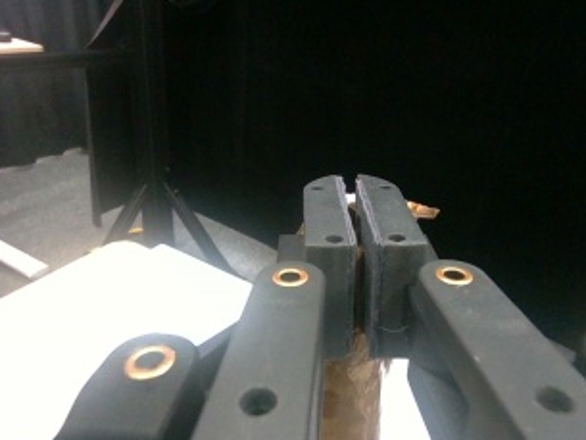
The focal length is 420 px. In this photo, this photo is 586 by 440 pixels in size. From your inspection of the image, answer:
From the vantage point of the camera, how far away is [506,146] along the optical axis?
2.806ft

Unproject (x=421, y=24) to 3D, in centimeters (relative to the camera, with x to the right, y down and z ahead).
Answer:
(27.8, -42.2, 88.2)

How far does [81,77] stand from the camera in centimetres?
226.7

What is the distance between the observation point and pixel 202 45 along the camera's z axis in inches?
49.56

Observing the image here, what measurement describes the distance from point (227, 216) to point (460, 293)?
1386 mm

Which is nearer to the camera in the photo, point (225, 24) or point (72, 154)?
point (225, 24)

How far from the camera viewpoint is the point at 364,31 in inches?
38.04

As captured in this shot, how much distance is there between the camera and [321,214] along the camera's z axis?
3.80 inches

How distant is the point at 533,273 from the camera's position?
900 millimetres

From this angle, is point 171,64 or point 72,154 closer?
point 171,64

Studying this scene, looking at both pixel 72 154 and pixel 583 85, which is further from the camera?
pixel 72 154

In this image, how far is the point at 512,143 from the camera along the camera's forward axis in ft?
2.78

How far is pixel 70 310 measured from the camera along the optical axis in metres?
0.42

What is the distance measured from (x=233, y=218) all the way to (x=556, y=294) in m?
0.96

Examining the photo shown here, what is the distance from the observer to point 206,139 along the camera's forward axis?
1.37 m

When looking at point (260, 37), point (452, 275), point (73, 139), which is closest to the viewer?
point (452, 275)

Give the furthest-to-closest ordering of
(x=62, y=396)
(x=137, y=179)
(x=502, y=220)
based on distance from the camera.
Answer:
(x=137, y=179) → (x=502, y=220) → (x=62, y=396)

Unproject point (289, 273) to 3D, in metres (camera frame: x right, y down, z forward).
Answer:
(-0.001, 0.010, 0.077)

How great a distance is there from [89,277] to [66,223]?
1.48m

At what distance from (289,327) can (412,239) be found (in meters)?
0.03

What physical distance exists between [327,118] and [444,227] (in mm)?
410

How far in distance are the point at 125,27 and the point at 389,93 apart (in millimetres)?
775

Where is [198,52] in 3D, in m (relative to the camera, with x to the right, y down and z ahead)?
(-0.279, -0.500, 1.273)
